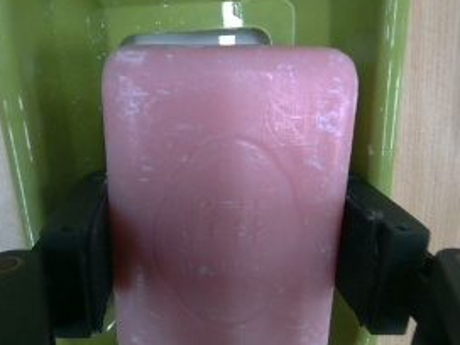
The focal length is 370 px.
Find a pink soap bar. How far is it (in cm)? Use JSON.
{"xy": [229, 117], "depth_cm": 6.2}
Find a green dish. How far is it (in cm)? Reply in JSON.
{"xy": [56, 22], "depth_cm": 8.7}
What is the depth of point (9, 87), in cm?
7.5
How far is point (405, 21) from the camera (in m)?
0.078
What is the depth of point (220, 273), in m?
0.068
